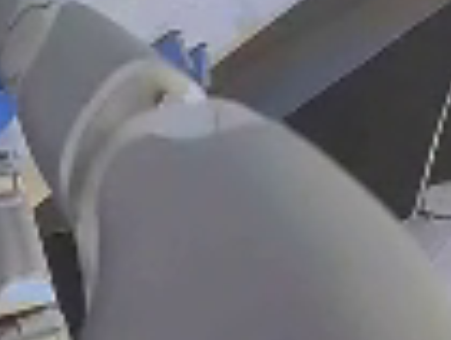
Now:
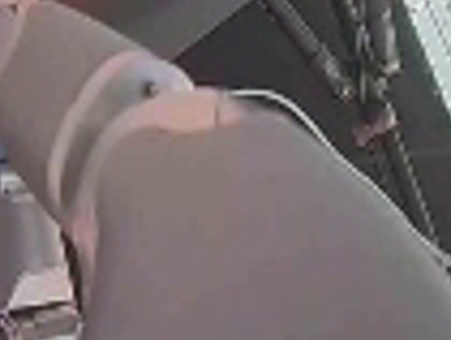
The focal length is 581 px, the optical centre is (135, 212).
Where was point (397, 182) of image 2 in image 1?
out of view
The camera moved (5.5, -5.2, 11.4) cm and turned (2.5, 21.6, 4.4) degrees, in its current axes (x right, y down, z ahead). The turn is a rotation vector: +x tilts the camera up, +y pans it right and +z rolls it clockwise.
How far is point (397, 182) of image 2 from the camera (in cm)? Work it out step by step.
Same point in image 1: out of view, so can't triangulate
Estimated depth ≈ 65.2 cm
